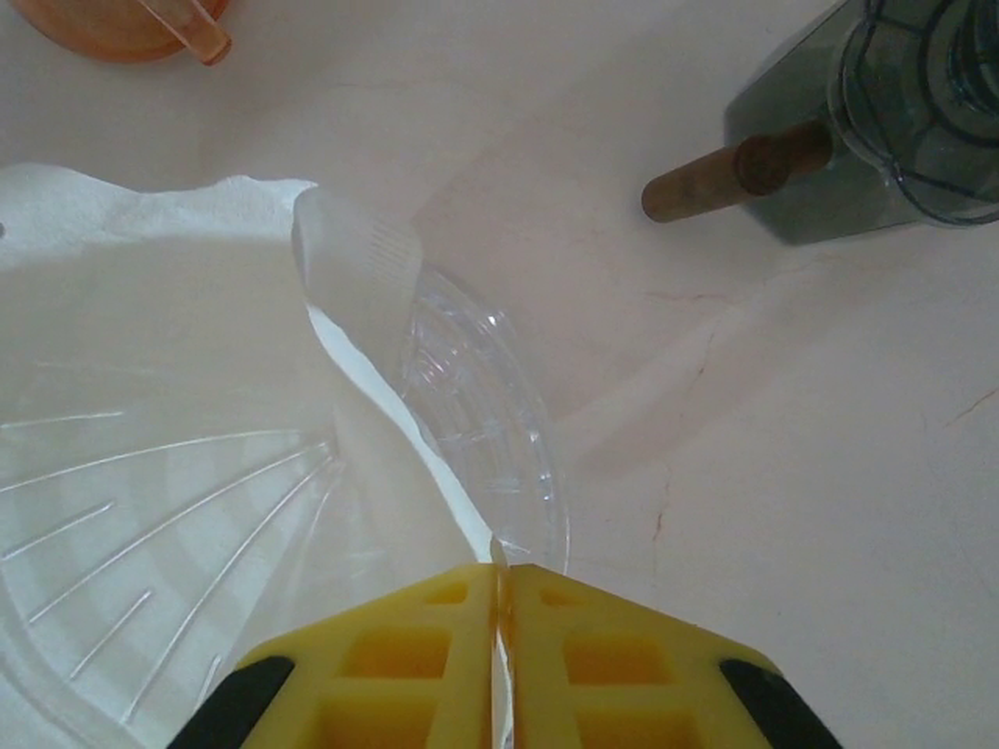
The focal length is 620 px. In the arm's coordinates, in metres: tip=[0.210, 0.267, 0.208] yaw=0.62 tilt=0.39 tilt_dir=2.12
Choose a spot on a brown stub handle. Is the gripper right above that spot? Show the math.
Brown stub handle: at (751, 170)
Going straight down, the gripper lands at: (490, 416)
Gap right in the picture ≈ 0.079 m
Gap up in the picture ≈ 0.090 m
Picture right, in the arm's axes = (cos(yaw), sin(yaw)) = (cos(0.62), sin(0.62)) = (0.814, 0.581)
Picture up, in the arm's axes = (-sin(yaw), cos(yaw)) = (-0.581, 0.814)
Move = gap right × picture right + gap up × picture up = 0.079 × (0.814, 0.581) + 0.090 × (-0.581, 0.814) = (0.012, 0.119) m
Goal = tip + move = (0.210, 0.267) + (0.012, 0.119) = (0.222, 0.386) m
Distance to move = √(0.012² + 0.119²) = 0.120 m
Lined up (within 0.02 m)? 0.120 ≥ 0.02, so no
